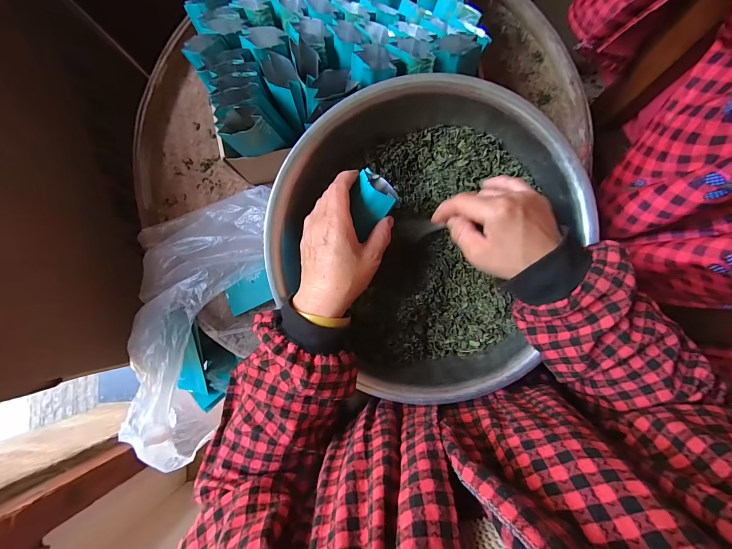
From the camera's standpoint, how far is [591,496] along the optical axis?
19.3 centimetres

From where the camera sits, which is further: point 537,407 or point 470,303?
point 470,303

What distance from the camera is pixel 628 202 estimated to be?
1.159 ft

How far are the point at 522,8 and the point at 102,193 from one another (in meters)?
0.67

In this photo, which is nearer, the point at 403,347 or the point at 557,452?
the point at 557,452

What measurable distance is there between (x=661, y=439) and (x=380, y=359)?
0.848 ft

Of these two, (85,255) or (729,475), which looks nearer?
(729,475)

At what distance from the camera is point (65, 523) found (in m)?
0.55

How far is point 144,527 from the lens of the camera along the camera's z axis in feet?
2.13

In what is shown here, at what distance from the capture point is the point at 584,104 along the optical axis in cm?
41.1

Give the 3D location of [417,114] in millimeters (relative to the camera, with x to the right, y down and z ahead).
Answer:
(63, -195, 386)

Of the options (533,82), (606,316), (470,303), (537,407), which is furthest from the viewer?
(533,82)

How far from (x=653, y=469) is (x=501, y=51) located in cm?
51.4

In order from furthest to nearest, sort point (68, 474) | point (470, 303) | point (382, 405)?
1. point (68, 474)
2. point (470, 303)
3. point (382, 405)

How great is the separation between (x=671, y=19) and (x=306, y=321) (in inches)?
22.12

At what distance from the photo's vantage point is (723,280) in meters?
0.29

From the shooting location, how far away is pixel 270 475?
29.8 cm

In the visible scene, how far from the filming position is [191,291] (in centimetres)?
36.8

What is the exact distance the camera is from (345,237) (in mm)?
293

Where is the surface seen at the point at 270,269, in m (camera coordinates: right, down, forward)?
(-0.105, -0.005, 0.349)

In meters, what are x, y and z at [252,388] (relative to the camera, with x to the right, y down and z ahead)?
(-0.112, 0.113, 0.314)

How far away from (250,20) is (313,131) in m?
0.16

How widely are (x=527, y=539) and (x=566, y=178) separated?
0.31 meters
